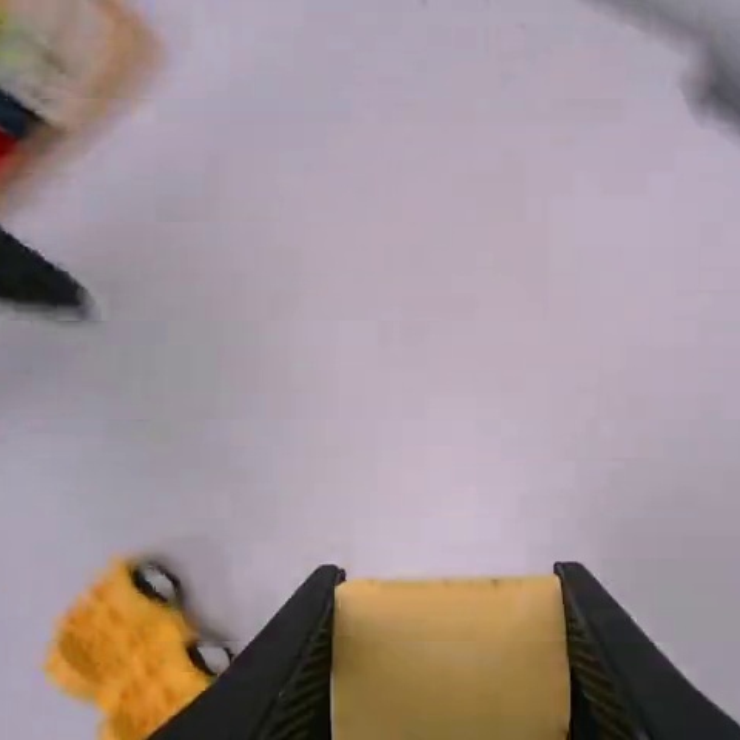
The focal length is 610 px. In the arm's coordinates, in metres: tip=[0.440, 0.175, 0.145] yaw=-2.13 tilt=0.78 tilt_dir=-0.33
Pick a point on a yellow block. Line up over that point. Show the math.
Yellow block: pixel (452, 665)
Going straight down, the gripper lands at: (458, 598)
Offset right in the image ≈ 0.003 m
Offset up in the image ≈ -0.008 m
Image right, in the arm's axes = (cos(yaw), sin(yaw)) = (cos(-2.13), sin(-2.13)) = (-0.531, -0.848)
Image up, in the arm's axes = (-sin(yaw), cos(yaw)) = (0.848, -0.531)
Move = offset right × image right + offset up × image up = 0.003 × (-0.531, -0.848) + (-0.008) × (0.848, -0.531) = (-0.008, 0.002) m
Goal = tip + move = (0.440, 0.175) + (-0.008, 0.002) = (0.432, 0.177) m
Length of the move = √((-0.008)² + 0.002²) = 0.008 m
Lined up to begin with (within 0.02 m)? 0.008 < 0.02, so yes
